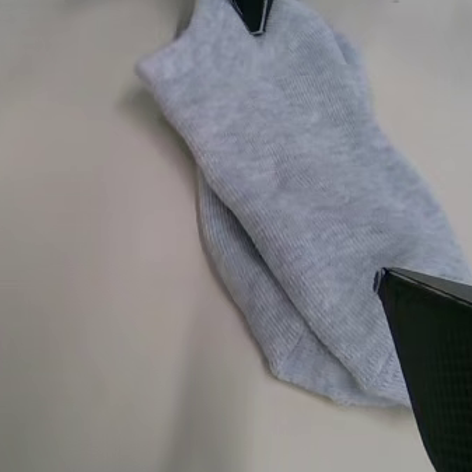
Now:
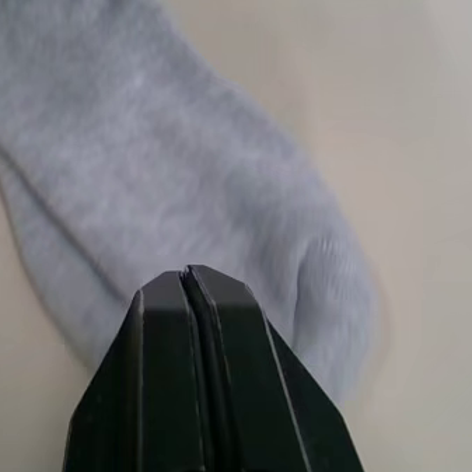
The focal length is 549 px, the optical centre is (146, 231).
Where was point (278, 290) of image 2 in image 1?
hidden
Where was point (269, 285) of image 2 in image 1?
hidden
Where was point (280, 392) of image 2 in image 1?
on the gripper
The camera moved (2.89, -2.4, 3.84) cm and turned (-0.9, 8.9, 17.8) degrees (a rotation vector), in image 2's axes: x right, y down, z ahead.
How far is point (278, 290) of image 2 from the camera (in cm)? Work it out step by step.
Match in image 1: hidden, so can't triangulate
Estimated depth ~ 13.2 cm
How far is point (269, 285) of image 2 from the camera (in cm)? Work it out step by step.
Match in image 1: hidden, so can't triangulate
Estimated depth ~ 13.4 cm
